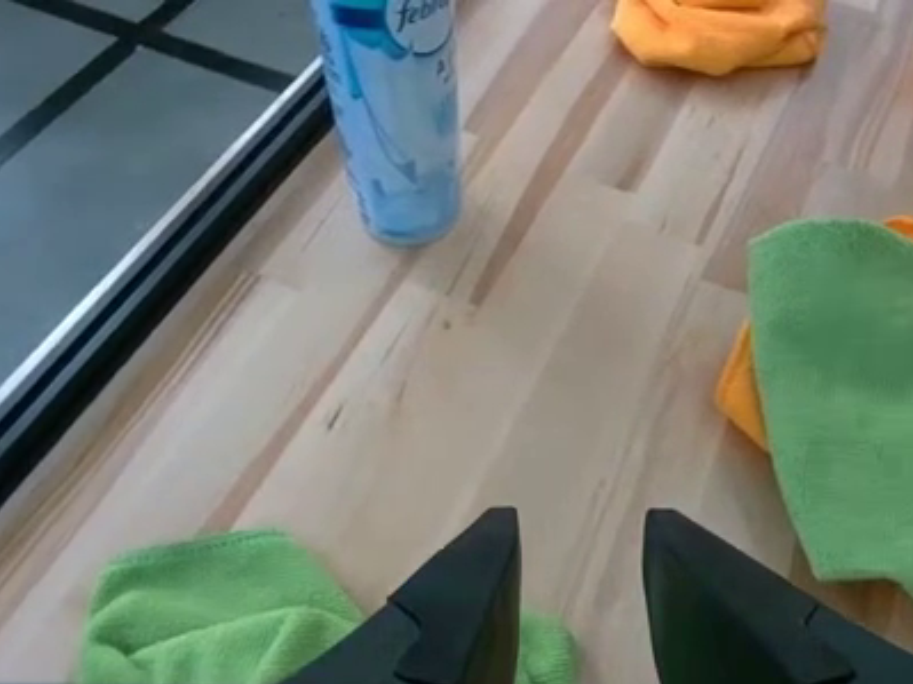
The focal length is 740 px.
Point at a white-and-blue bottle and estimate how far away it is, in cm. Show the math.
Location: (392, 117)
Edges: (337, 124), (458, 118)
Size in pixels = sqrt((458 - 337)^2 + (124 - 118)^2) = 121 px
Actual size ≈ 5.6 cm
Depth = focal length * actual size / size in pixels = 740 * 5.6 / 121 = 34.2 cm
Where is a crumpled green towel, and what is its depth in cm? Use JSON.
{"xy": [223, 632], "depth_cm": 27.5}
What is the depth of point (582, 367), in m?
0.363
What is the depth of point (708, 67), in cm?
46.7
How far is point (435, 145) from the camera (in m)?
0.350
